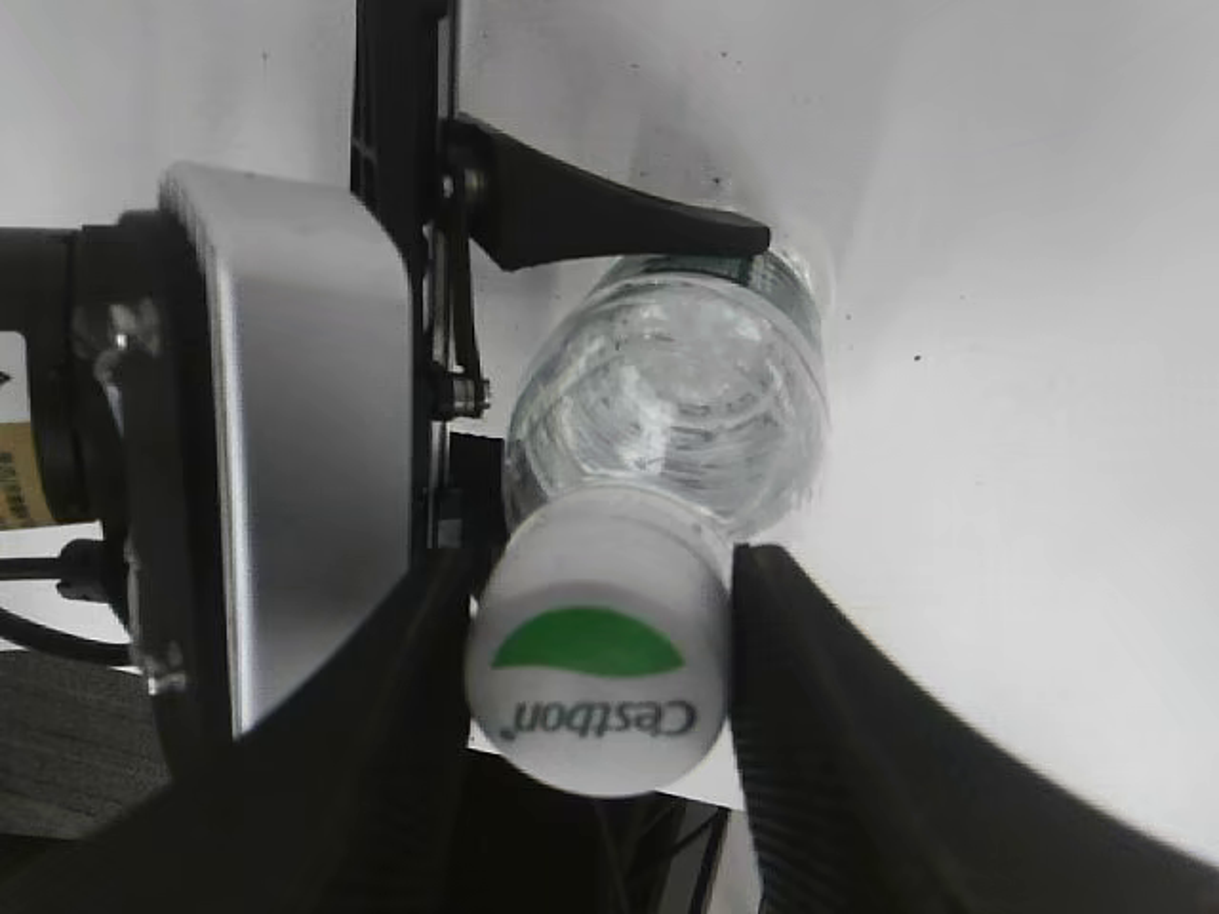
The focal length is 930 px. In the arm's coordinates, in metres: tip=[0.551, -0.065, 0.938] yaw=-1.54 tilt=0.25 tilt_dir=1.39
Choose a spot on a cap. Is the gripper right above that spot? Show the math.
Cap: pixel (597, 659)
Spot straight below the gripper: (605, 618)
Gap right in the image ≈ 0.003 m
Gap up in the image ≈ 0.005 m, ignoring height (the point only appears below the landing spot because of the viewpoint)
Image right, in the arm's axes = (cos(yaw), sin(yaw)) = (cos(-1.54), sin(-1.54)) = (0.031, -1.000)
Image up, in the arm's axes = (-sin(yaw), cos(yaw)) = (1.000, 0.031)
Move = gap right × image right + gap up × image up = 0.003 × (0.031, -1.000) + 0.005 × (1.000, 0.031) = (0.005, -0.003) m
Target = tip + move = (0.551, -0.065) + (0.005, -0.003) = (0.556, -0.068) m
Length of the move = √(0.005² + (-0.003)²) = 0.006 m
Lined up (within 0.02 m)? 0.006 < 0.02, so yes
